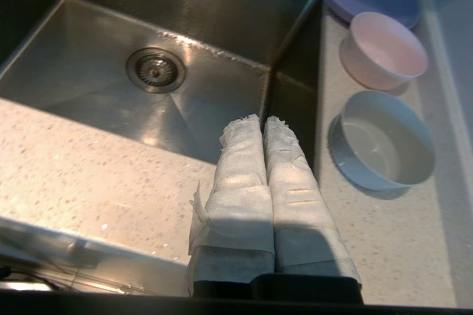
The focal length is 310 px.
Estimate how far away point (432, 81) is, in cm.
46.1
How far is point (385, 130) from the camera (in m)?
0.392
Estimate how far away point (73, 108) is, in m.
0.554
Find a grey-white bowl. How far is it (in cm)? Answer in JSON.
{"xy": [383, 139], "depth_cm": 39.2}
